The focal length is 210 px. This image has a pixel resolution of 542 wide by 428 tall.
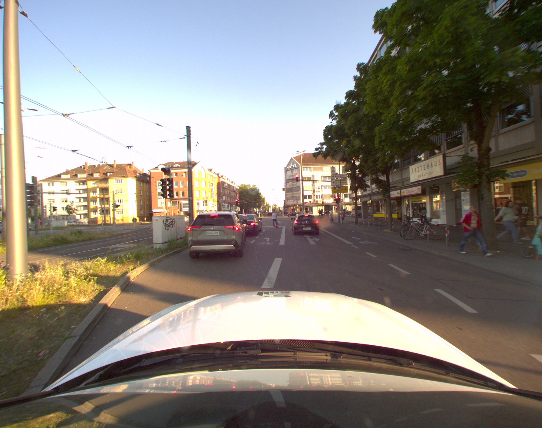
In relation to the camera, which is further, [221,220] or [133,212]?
[133,212]

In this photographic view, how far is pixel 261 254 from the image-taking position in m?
8.01

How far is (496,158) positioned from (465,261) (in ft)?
30.2

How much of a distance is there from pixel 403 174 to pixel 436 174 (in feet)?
23.8

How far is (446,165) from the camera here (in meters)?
12.2

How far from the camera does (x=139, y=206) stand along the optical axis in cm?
7400

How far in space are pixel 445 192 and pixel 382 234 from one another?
243 inches

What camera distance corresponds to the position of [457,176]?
24.2 feet

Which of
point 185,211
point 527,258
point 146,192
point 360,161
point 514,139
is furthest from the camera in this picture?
point 146,192

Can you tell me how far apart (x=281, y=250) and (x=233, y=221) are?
2706mm

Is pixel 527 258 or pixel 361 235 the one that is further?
pixel 361 235

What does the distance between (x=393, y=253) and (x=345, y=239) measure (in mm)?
3975

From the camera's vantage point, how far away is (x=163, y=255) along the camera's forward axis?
775 centimetres

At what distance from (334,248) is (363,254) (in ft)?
5.32

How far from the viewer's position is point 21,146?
421 centimetres

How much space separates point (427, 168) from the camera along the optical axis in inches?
545

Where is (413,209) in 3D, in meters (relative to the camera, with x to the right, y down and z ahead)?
(13.37, -0.47, 19.64)

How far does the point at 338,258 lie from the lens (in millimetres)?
7046

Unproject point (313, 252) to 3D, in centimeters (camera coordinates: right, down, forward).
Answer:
(167, 147, 817)

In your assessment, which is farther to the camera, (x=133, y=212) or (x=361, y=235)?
(x=133, y=212)

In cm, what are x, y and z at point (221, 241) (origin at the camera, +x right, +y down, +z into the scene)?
(-157, 89, 678)

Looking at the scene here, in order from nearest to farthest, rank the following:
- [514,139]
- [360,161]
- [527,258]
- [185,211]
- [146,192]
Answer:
1. [527,258]
2. [514,139]
3. [360,161]
4. [185,211]
5. [146,192]

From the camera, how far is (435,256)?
707 centimetres
